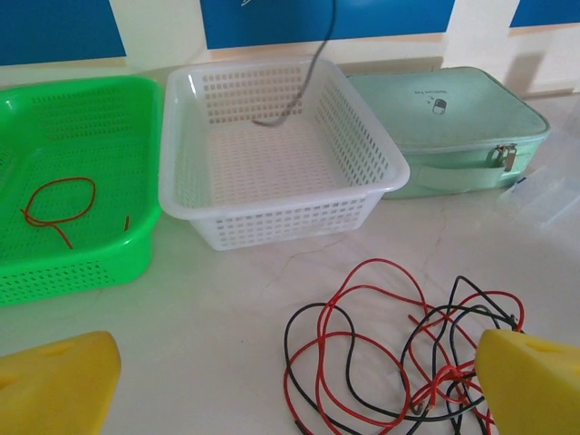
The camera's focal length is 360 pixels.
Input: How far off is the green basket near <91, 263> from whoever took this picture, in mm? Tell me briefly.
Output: From the viewpoint of this photo, the green basket near <91, 263> is 342 millimeters away.
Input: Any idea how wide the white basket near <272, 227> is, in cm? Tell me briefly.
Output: Width-wise, the white basket near <272, 227> comes in at 26.7 centimeters.
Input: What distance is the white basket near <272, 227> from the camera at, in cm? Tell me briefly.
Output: The distance from the camera to the white basket near <272, 227> is 38.4 centimeters.
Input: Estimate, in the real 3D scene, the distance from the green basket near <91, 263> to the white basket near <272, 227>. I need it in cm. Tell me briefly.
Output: Straight-line distance, the green basket near <91, 263> to the white basket near <272, 227>: 18.1 centimeters.
